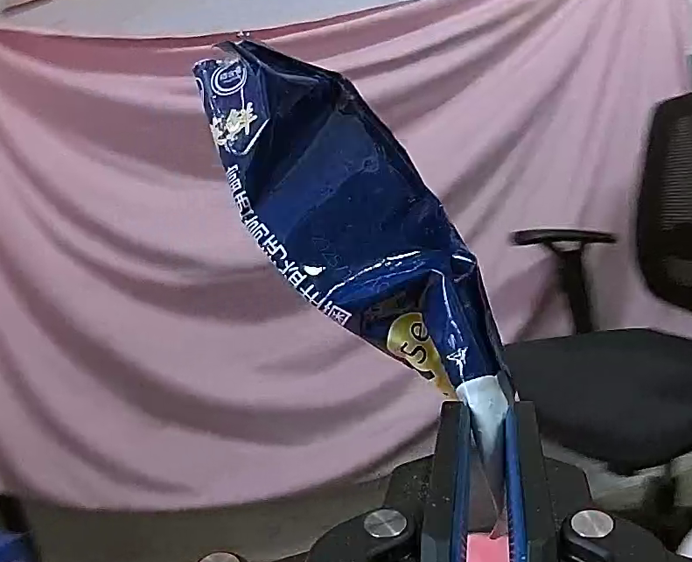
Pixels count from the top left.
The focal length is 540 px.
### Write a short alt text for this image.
A robot gripper holds up a crumpled dark blue wrapper in front of a draped pink cloth.

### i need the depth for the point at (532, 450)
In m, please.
0.092 m

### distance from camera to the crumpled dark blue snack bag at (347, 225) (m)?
0.123 m

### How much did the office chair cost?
The photo can't show what the chair cost, so I can't tell.

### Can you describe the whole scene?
A black gripper at the bottom of the view pinches a crumpled, shiny dark blue packet printed with white and yellow lettering. Behind it hangs a pink cloth with soft folds, and a black office chair with an armrest stands on the right.

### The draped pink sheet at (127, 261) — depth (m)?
0.996 m

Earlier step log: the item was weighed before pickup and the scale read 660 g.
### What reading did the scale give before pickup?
660 g

